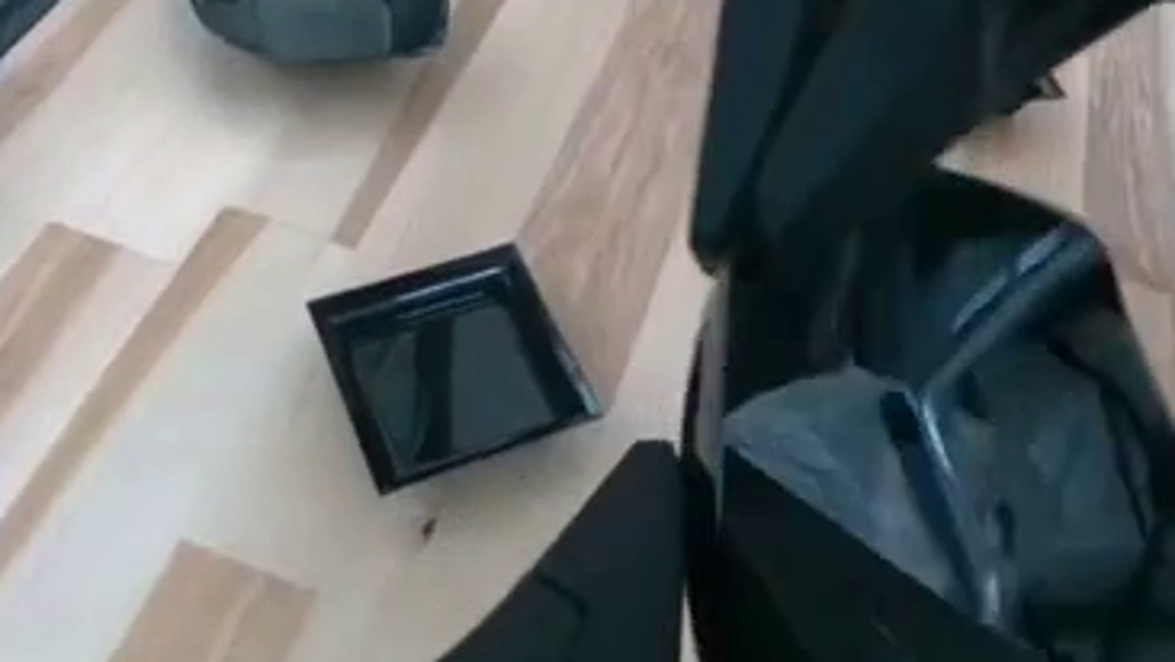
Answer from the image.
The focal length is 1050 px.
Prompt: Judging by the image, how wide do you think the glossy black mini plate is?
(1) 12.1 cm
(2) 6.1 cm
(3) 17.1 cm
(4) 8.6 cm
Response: 2

